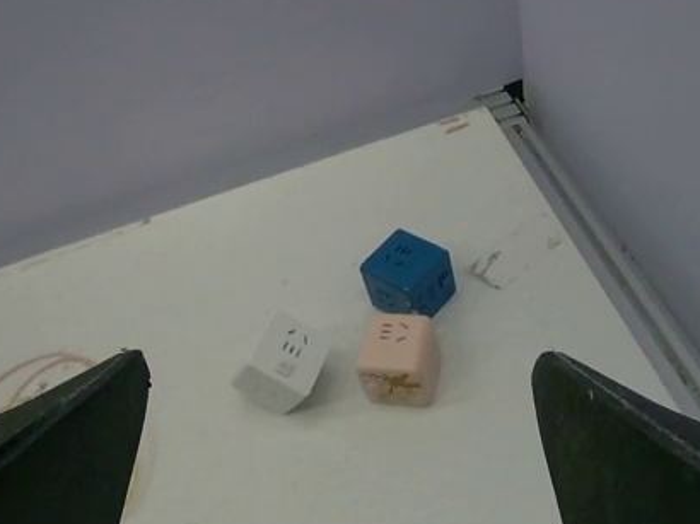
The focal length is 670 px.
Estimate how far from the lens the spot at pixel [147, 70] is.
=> 30.1 in
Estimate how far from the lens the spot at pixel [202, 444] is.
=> 23.3 in
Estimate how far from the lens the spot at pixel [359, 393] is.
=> 23.1 in
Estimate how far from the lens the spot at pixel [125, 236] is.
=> 32.7 in
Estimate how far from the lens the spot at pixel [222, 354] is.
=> 25.9 in
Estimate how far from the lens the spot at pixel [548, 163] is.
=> 29.3 in
